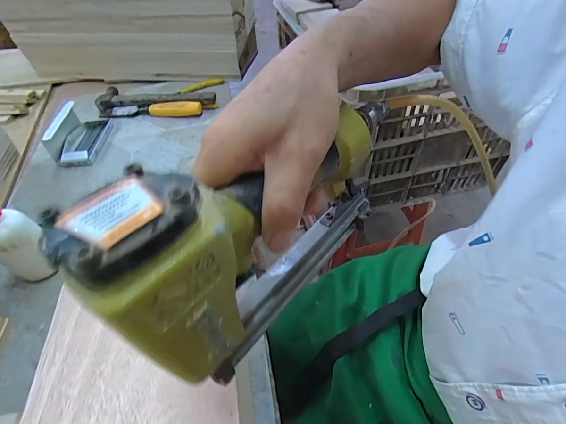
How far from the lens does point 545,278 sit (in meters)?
0.173

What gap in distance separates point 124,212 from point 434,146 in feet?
2.045

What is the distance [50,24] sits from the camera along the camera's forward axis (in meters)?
0.713

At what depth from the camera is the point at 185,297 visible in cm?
12.2

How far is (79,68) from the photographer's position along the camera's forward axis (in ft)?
2.538

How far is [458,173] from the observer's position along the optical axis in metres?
0.673

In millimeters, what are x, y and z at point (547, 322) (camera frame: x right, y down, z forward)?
(148, 62, 169)

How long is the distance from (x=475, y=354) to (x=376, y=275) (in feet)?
0.716

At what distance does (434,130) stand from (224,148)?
532 millimetres

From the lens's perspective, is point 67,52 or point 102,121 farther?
point 67,52

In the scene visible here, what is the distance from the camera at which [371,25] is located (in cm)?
20.8

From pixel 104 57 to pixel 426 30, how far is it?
76.9 cm

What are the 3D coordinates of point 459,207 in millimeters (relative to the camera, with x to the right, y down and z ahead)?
(731, -21, 1260)

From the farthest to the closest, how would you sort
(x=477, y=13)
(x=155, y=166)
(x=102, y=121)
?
(x=102, y=121), (x=155, y=166), (x=477, y=13)

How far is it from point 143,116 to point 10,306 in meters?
0.420

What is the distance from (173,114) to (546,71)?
1.975 ft

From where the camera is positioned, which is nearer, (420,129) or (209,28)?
(420,129)

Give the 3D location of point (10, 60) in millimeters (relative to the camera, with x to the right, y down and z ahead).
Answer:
(-763, -426, 851)

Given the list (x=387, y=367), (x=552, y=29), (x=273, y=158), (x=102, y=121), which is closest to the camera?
(x=273, y=158)

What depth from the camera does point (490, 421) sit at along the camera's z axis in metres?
0.213

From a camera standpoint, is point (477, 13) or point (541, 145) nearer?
point (541, 145)

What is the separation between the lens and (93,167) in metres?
0.563

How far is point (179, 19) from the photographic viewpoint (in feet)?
2.073
